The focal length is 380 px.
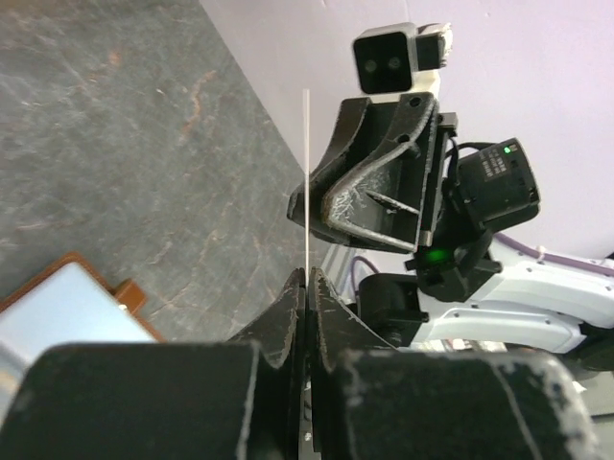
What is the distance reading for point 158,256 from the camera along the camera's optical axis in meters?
0.351

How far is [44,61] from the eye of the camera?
12.78 inches

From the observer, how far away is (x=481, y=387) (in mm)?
31

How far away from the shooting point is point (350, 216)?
7.30 inches

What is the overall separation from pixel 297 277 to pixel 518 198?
21.8cm

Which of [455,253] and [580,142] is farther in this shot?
[580,142]

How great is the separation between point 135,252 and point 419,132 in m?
0.258

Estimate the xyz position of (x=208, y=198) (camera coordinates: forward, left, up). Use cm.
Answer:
(44.0, 12.2, 3.8)

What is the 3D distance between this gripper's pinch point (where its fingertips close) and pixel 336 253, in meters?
0.529

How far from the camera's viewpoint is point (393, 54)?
0.258m

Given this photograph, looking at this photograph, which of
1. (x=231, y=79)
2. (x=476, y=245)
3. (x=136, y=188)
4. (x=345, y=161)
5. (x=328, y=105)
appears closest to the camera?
(x=345, y=161)

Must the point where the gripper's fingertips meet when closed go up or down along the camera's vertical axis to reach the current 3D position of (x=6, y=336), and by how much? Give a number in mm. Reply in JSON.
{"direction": "down", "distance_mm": 43}

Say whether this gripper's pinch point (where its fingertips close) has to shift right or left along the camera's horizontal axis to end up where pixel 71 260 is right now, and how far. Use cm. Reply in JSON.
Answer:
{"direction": "left", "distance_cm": 16.8}

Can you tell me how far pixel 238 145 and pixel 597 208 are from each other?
24.15 inches

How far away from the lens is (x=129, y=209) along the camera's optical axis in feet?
1.126

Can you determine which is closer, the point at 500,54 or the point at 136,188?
the point at 136,188

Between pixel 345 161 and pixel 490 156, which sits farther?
pixel 490 156

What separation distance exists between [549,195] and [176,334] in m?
0.638

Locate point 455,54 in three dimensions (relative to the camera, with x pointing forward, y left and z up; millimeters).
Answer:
(582, -222, 276)

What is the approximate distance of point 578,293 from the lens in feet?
1.247

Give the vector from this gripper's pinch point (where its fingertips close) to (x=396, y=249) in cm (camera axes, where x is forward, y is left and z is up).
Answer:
(7.0, -5.1, 0.9)

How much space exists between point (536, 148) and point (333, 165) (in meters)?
0.554

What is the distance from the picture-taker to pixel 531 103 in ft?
1.936

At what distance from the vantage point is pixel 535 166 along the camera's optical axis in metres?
0.632

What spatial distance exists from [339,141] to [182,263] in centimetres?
21.9

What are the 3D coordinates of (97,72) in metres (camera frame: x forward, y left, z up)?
(0.370, 0.214, 0.158)

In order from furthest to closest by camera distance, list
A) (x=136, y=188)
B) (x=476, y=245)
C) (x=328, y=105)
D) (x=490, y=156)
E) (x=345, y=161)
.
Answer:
(x=328, y=105) > (x=136, y=188) > (x=476, y=245) > (x=490, y=156) > (x=345, y=161)
